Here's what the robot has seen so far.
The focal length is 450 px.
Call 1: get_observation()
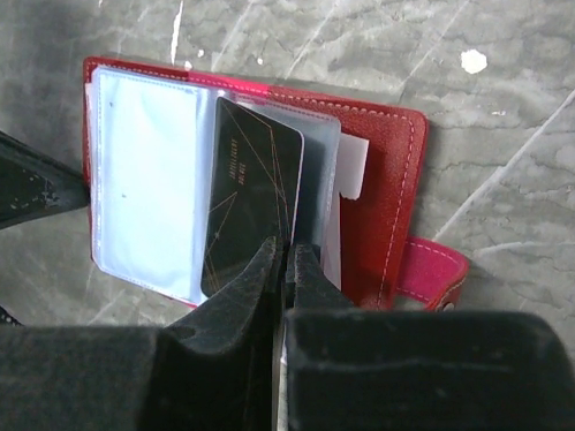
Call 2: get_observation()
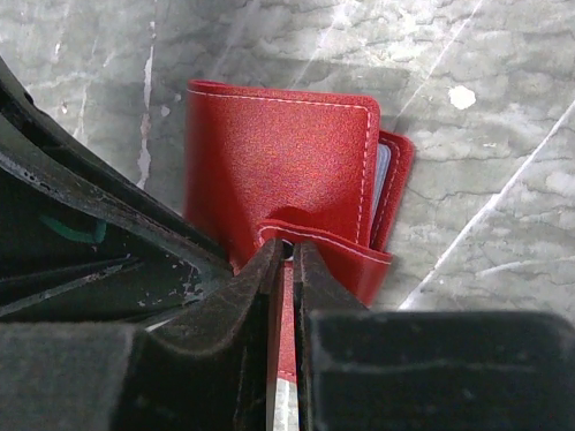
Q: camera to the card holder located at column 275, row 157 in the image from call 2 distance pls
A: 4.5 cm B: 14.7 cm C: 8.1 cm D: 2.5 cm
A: B: 14.7 cm
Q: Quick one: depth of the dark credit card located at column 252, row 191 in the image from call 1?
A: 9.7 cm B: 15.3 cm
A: B: 15.3 cm
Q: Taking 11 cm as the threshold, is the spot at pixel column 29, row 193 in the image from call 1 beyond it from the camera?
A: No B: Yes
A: B: Yes
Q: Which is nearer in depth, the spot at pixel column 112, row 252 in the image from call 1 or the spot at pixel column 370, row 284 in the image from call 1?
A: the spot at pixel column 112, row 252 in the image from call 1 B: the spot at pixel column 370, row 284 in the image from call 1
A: B: the spot at pixel column 370, row 284 in the image from call 1
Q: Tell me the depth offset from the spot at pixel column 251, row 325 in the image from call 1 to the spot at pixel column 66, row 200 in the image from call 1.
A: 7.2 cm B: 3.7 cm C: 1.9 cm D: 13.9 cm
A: D: 13.9 cm
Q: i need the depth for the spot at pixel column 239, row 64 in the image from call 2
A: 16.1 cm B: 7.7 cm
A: A: 16.1 cm
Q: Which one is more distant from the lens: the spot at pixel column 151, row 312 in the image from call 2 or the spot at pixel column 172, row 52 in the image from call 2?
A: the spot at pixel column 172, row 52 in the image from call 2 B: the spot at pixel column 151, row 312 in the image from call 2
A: A: the spot at pixel column 172, row 52 in the image from call 2
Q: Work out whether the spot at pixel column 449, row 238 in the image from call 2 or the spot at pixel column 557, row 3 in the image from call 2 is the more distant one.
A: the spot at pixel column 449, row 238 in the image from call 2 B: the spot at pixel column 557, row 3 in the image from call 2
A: A: the spot at pixel column 449, row 238 in the image from call 2
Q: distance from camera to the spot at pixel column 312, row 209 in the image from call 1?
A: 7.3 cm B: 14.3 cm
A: B: 14.3 cm
